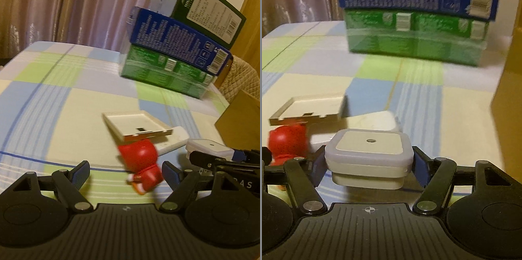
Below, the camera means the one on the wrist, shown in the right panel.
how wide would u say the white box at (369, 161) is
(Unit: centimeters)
5.2cm
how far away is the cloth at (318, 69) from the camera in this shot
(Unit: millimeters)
351mm
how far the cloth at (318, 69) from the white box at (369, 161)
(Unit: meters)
0.278m
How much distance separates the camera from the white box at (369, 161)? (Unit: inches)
4.2in
